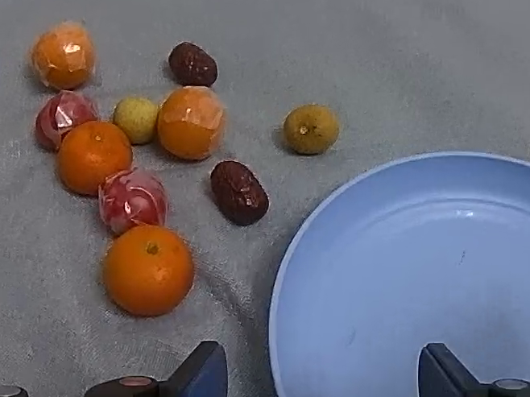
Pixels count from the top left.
> If I poke the left side of the yellow-green fruit seen at (312, 130), as seen in the image, does it move closer to the bare orange seen at (147, 270)?
No.
> If you packed items into a bag while scanning the picture left to right, would the bare orange seen at (147, 270) go in after the yellow-green fruit seen at (312, 130)?
No.
